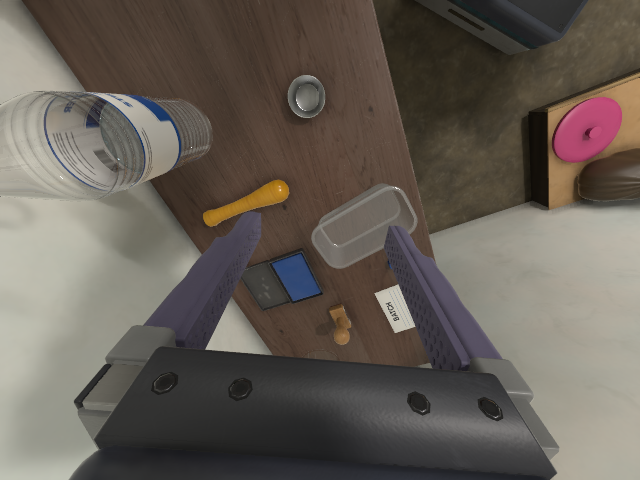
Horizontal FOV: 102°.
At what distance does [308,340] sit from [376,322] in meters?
0.17

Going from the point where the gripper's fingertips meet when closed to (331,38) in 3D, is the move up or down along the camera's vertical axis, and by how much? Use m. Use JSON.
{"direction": "up", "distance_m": 0.264}

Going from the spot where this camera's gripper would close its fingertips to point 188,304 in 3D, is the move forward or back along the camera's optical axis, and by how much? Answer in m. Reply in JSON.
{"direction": "back", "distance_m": 0.083}

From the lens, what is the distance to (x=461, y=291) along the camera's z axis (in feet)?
3.12

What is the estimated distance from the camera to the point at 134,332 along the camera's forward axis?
0.233 ft

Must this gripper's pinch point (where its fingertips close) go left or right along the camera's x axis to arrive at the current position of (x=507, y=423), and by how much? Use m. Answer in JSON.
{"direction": "right", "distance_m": 0.035}

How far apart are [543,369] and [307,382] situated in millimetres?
867

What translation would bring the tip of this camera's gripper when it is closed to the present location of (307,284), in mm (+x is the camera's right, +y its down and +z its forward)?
(-28, 95, 348)

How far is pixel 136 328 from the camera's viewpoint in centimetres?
7.2

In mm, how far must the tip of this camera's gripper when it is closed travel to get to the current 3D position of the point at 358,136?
286

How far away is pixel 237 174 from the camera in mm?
432

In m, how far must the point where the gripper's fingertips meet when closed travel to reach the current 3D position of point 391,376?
0.12

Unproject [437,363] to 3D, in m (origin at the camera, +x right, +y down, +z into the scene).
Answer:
(0.041, 0.043, 0.090)

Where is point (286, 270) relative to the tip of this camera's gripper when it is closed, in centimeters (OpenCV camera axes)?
(-6.8, 6.5, 33.4)

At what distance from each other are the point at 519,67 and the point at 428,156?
1.442 ft

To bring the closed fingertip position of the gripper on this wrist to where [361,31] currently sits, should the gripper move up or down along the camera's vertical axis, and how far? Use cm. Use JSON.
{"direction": "up", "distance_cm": 27.0}

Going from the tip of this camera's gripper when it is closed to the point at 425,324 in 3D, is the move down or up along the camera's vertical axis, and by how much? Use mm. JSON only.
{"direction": "down", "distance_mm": 39}

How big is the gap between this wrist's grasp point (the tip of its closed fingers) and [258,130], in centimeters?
30.0

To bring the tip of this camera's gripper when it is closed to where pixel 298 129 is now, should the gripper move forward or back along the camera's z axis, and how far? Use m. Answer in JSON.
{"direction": "forward", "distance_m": 0.231}

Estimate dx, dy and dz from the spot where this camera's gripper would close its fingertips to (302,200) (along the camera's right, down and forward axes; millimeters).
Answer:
(-33, -63, 283)
